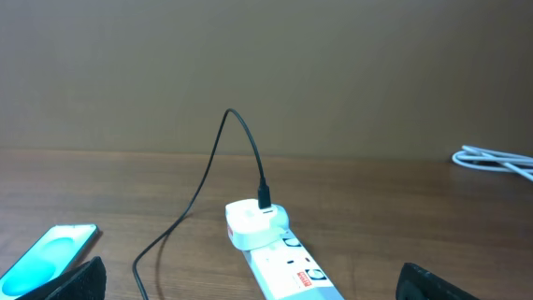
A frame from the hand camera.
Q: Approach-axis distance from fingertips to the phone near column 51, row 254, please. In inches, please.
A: 8.5 inches
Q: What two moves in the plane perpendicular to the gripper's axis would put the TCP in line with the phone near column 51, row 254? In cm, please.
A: 24.5 centimeters left, 18.0 centimeters down
